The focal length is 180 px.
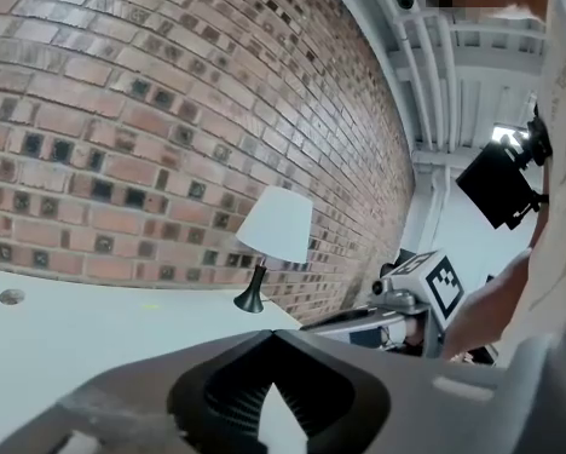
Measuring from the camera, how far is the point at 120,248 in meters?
0.328

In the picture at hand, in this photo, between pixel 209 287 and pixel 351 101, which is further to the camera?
pixel 351 101

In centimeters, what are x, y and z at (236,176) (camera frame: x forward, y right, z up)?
(50.5, -13.2, 14.8)

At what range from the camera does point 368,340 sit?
5.85 inches

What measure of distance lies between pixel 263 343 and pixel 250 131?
0.542 meters

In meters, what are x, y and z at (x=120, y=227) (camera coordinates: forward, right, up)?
(0.321, -0.365, 0.004)

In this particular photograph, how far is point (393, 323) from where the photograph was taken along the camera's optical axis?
0.151 metres

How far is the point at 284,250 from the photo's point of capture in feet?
1.457

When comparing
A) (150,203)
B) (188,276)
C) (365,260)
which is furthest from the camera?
(365,260)

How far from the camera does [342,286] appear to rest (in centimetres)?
125.9

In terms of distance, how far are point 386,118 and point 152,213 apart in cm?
154.7

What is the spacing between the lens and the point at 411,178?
213.9cm

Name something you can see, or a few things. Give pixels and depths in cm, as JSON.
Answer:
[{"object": "lamp", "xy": [277, 225], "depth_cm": 44.9}]

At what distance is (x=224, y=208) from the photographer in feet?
1.650

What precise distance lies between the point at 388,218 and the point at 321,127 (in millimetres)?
1347

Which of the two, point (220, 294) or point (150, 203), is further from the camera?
point (220, 294)

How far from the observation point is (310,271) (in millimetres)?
895

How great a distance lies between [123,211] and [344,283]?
131.3 centimetres
